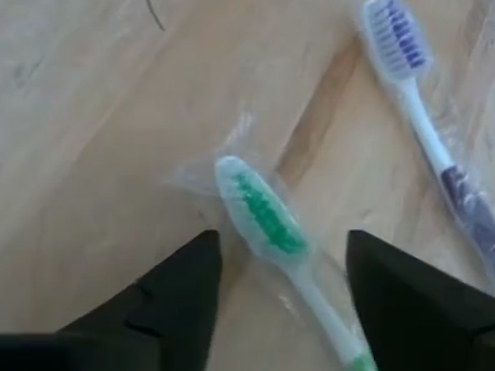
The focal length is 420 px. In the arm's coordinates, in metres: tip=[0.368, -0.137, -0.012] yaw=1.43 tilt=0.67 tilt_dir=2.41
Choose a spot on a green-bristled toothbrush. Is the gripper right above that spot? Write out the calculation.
Green-bristled toothbrush: at (276, 238)
Spot straight below the gripper: (279, 244)
Gap right in the image ≈ -0.008 m
Gap up in the image ≈ 0.001 m
Image right, in the arm's axes = (cos(yaw), sin(yaw)) = (cos(1.43), sin(1.43)) = (0.140, 0.990)
Image up, in the arm's axes = (-sin(yaw), cos(yaw)) = (-0.990, 0.140)
Move = gap right × image right + gap up × image up = -0.008 × (0.140, 0.990) + 0.001 × (-0.990, 0.140) = (-0.002, -0.008) m
New position = tip + move = (0.368, -0.137) + (-0.002, -0.008) = (0.366, -0.145) m
Length of the move = √((-0.002)² + (-0.008)²) = 0.008 m
Lined up (within 0.02 m)? 0.008 < 0.02, so yes
